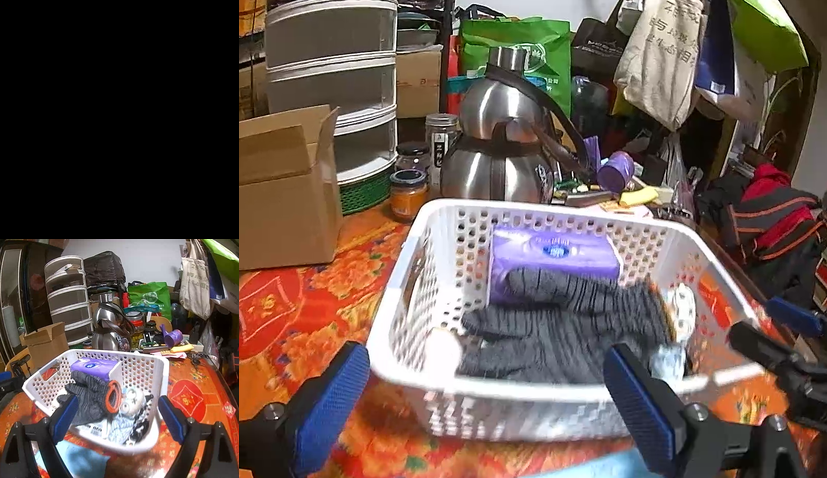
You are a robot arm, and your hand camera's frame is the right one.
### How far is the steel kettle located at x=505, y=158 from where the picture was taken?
39.3 cm

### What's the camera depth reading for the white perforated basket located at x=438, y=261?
32.0 cm

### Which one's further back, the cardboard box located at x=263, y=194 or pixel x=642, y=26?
pixel x=642, y=26

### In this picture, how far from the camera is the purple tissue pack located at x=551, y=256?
27.9 cm

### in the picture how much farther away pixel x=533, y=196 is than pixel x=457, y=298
6.4 cm

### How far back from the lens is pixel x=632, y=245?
36.0 cm

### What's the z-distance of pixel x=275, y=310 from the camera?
28.1 cm

